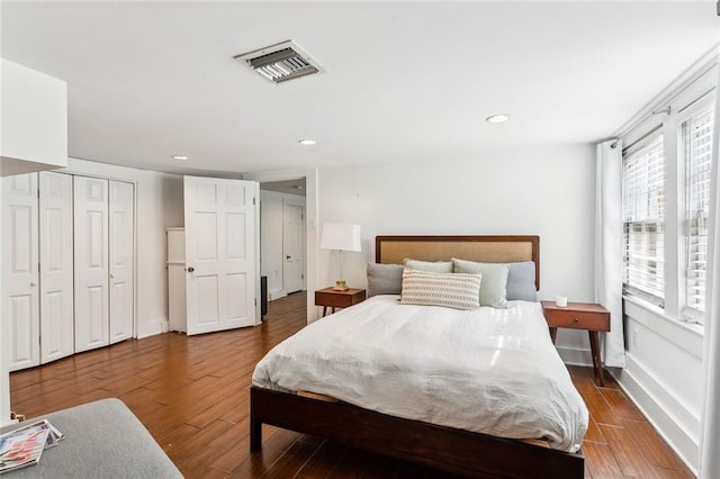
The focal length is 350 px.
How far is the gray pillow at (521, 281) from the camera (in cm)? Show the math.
Edge pixels: (522, 261), (522, 300)
Actual span ≈ 37.8 cm
Span in the image = 300 - 261 = 39 px
Distance from the camera = focal length * actual span / span in the image = 350 * 37.8 / 39 = 339.2 cm
